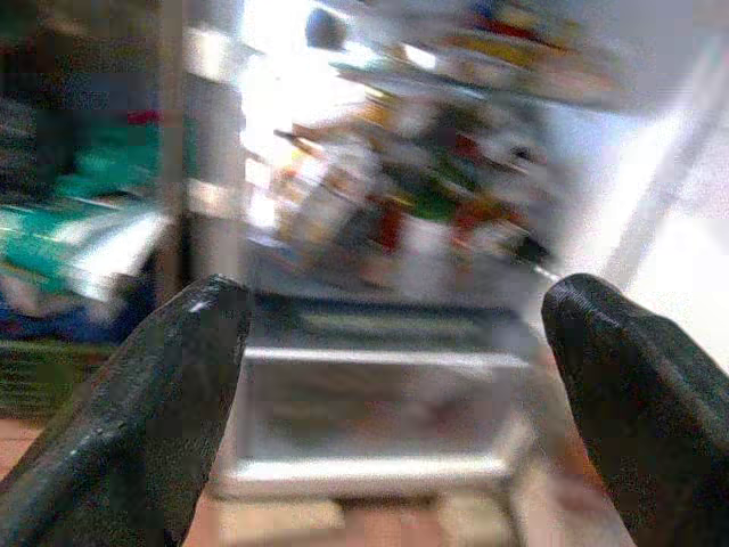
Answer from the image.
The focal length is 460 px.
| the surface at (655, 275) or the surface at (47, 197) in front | surface at (655, 275) |
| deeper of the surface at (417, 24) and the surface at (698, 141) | surface at (417, 24) |
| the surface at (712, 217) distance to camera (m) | 0.46 |
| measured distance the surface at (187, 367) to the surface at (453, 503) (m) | 0.90 |
